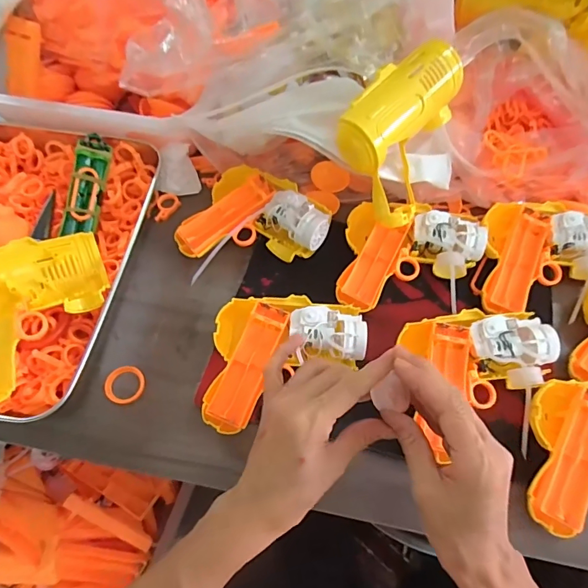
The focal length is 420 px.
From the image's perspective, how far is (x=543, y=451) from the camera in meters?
0.353

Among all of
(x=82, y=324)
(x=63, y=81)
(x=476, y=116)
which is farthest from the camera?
(x=63, y=81)

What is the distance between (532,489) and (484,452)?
0.136 metres

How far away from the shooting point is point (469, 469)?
245mm

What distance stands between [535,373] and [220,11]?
482 millimetres

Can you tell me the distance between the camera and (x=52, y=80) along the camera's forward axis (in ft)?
1.647

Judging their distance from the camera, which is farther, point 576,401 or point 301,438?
point 576,401

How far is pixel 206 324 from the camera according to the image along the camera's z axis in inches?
16.44

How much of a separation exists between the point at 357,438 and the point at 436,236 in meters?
0.226

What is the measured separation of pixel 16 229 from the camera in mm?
425

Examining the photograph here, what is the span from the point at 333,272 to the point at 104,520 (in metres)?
0.355

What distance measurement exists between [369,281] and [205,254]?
0.170 metres

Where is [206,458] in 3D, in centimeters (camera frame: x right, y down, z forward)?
(-7.4, 14.0, 35.6)

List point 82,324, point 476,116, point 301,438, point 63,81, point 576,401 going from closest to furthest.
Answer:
1. point 301,438
2. point 576,401
3. point 82,324
4. point 476,116
5. point 63,81

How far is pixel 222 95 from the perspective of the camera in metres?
0.449

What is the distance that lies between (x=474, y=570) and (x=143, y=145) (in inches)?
18.78

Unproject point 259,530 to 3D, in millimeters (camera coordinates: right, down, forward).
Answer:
(-22, 156, 273)

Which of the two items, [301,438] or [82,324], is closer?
[301,438]

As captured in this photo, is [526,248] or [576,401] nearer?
[576,401]

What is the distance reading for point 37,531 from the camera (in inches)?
16.24

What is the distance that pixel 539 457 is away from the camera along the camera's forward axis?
1.153 feet

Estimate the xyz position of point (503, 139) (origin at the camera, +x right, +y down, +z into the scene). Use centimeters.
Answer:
(22.5, -16.6, 46.6)

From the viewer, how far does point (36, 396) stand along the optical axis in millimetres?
348
